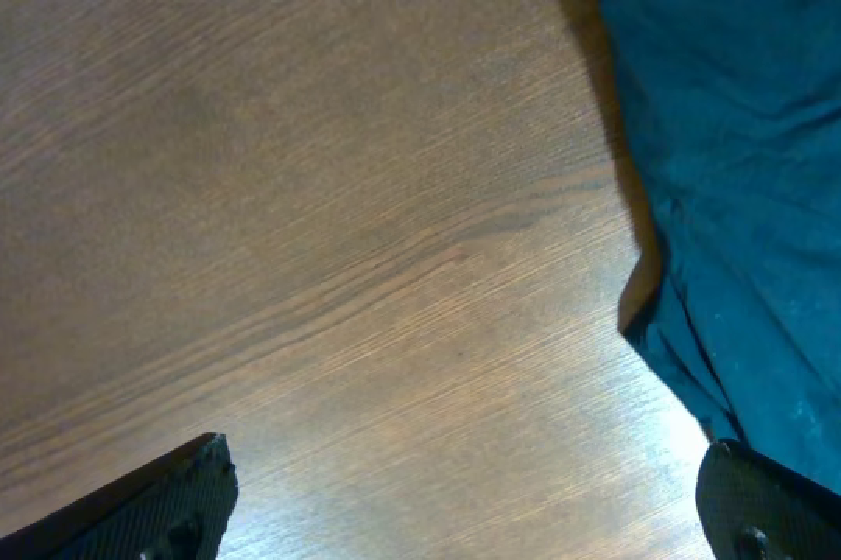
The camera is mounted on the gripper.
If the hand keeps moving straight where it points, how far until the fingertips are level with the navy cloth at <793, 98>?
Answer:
around 20.9cm
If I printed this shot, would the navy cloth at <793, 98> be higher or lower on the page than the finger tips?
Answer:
higher
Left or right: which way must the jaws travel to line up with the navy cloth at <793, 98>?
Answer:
right
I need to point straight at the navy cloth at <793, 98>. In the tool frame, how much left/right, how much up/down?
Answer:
17.1cm to the right, 4.8cm up
